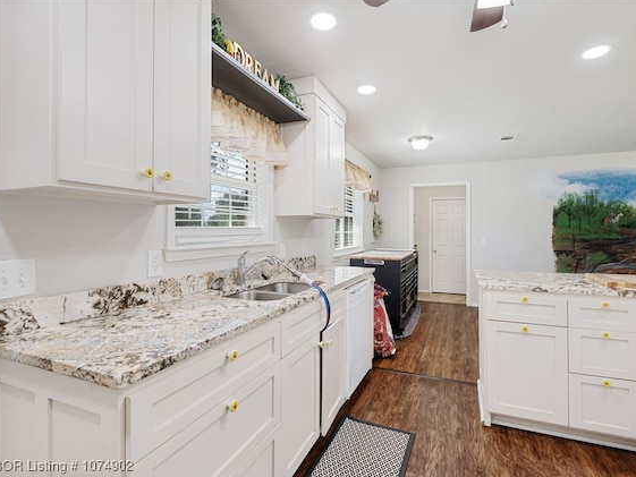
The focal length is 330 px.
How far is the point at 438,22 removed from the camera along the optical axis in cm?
185

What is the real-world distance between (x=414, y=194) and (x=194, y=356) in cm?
602

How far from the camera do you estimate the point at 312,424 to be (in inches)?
70.4

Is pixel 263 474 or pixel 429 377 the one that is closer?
pixel 263 474

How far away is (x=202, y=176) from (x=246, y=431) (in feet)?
3.31

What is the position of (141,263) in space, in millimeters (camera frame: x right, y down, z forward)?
(-798, 112, 1499)

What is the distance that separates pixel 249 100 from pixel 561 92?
259cm

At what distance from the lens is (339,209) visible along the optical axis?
302 centimetres

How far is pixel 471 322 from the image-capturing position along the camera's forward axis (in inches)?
182

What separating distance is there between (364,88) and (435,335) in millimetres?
2928

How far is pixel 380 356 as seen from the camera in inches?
130

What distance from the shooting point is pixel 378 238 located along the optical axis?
5940 millimetres

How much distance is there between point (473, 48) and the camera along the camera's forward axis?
2111 millimetres

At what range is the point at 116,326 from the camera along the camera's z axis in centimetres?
113

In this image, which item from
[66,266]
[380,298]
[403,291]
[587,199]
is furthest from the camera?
[587,199]

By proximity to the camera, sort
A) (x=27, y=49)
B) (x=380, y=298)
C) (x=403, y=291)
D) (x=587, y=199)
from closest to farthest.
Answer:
(x=27, y=49) → (x=380, y=298) → (x=403, y=291) → (x=587, y=199)

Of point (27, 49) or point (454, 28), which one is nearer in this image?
point (27, 49)

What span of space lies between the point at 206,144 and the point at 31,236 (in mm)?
691

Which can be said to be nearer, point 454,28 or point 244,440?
point 244,440

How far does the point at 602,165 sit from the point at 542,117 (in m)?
2.37

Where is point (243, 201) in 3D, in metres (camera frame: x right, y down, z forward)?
(-0.52, -0.26, 2.31)

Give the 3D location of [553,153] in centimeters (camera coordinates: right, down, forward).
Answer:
(345, -124, 482)

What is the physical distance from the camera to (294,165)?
2566mm
